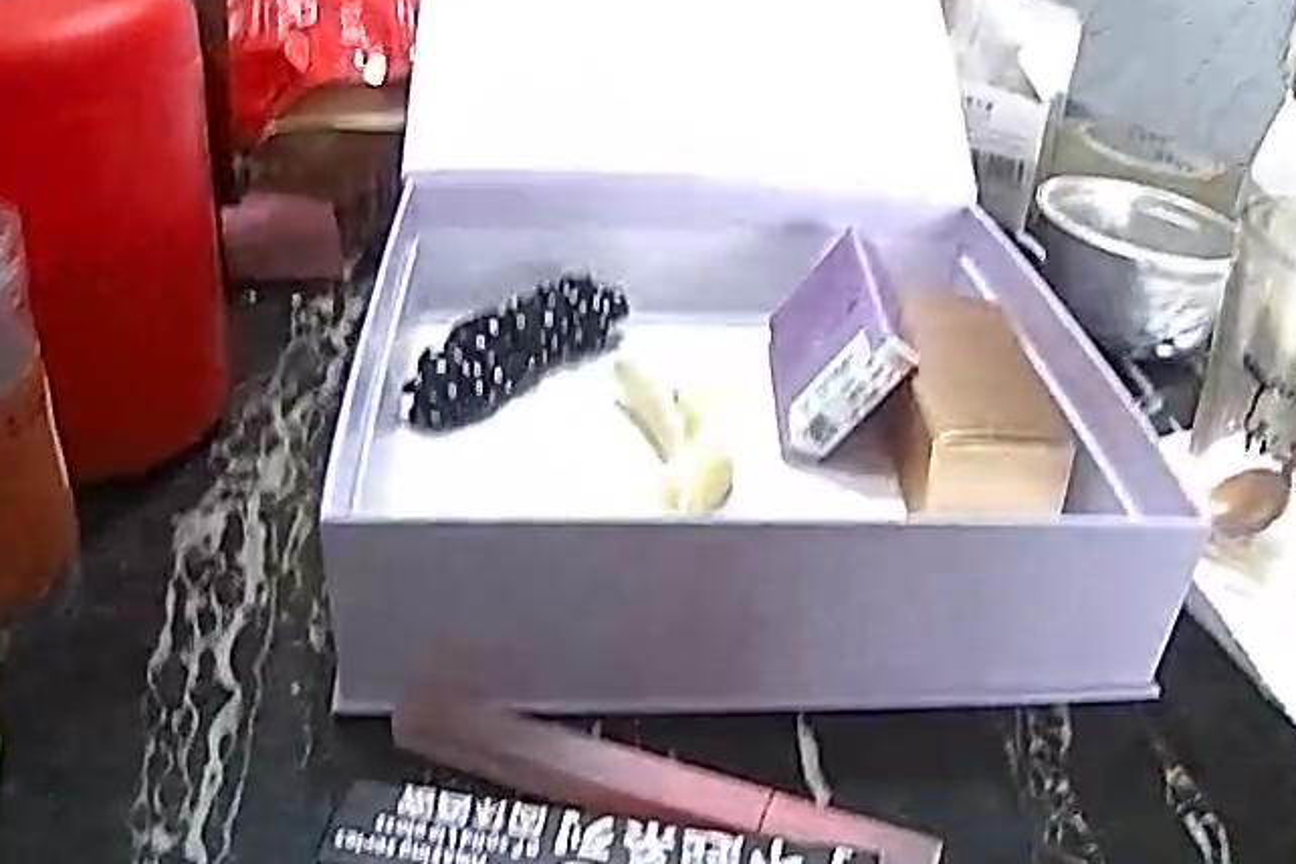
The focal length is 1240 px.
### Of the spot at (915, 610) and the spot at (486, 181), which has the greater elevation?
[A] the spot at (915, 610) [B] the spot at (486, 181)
B

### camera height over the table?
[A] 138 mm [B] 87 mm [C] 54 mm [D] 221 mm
D

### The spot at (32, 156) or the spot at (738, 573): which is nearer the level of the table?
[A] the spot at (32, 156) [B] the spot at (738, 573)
B

